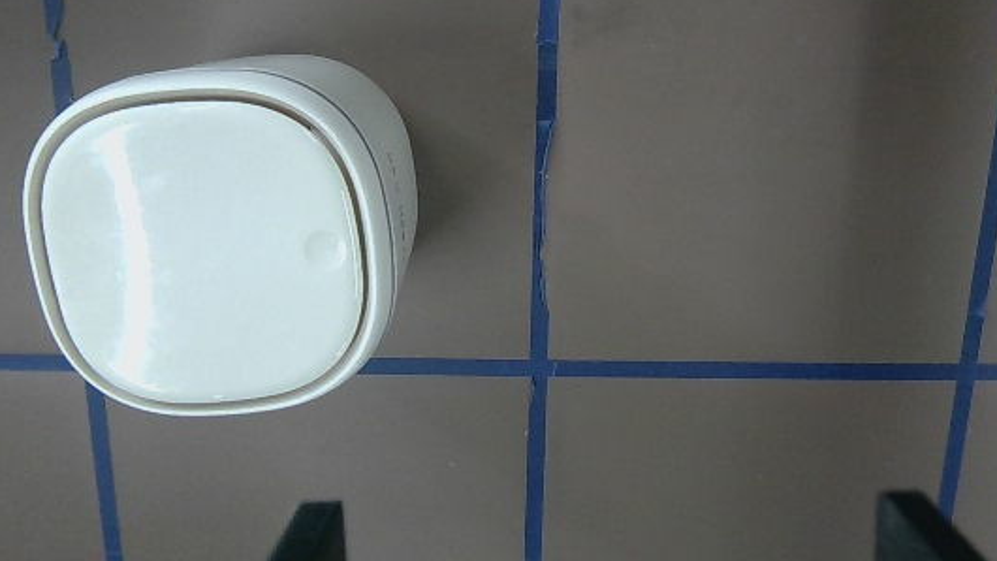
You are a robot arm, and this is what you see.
Say whether the trash can is left of the gripper. Yes
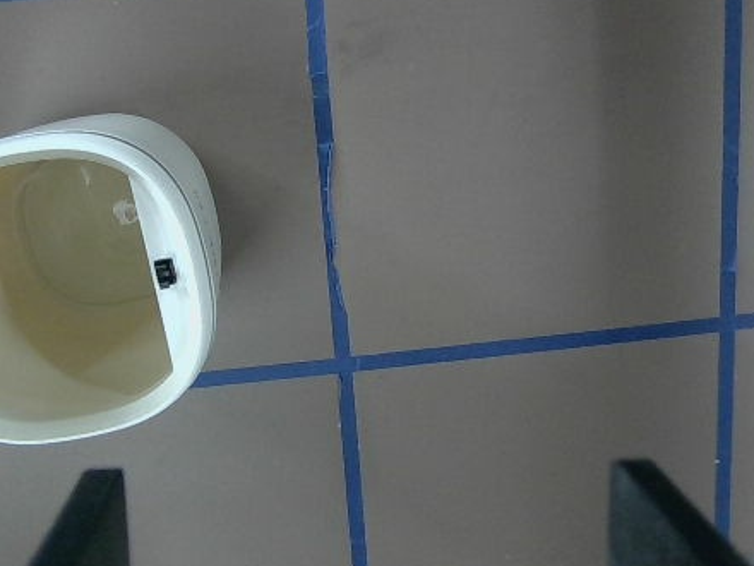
Say whether the small dark latch located at (165, 273) is left of the gripper. Yes
